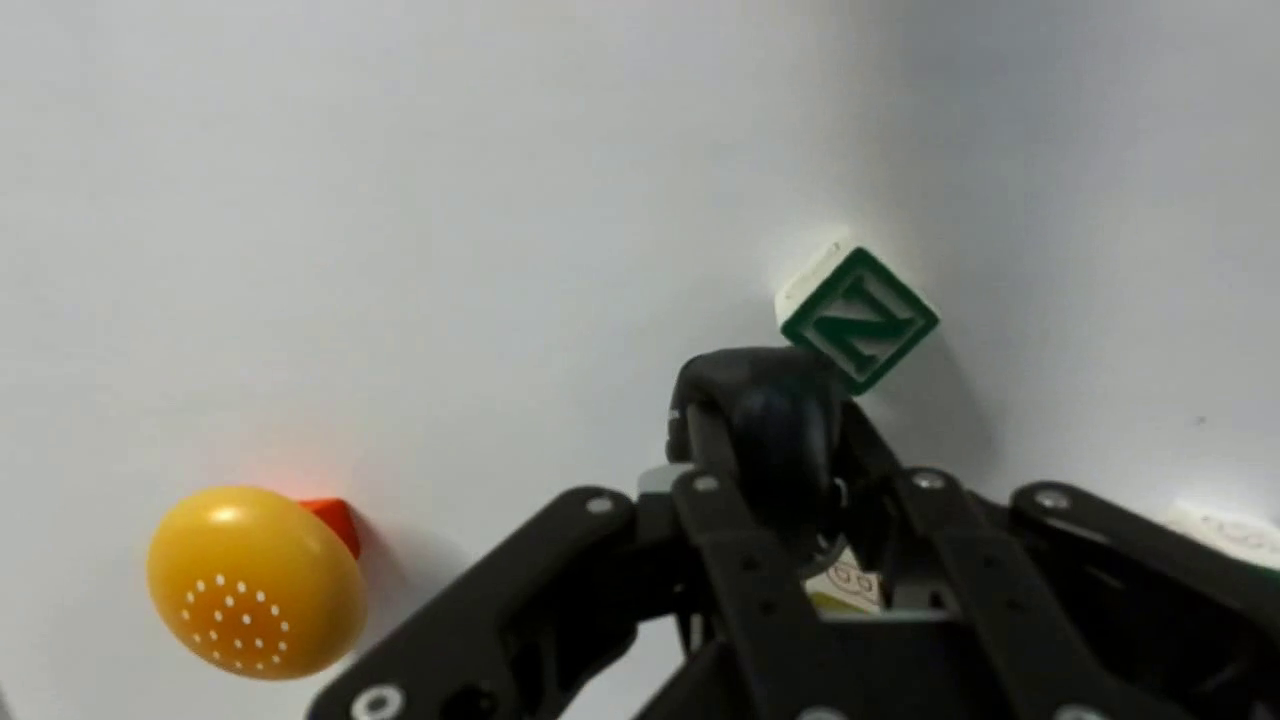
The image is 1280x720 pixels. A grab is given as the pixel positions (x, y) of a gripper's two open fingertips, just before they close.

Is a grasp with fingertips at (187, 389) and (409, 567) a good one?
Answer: No

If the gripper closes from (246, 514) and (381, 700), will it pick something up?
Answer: No

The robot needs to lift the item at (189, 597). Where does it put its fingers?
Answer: [[184, 464], [392, 635]]

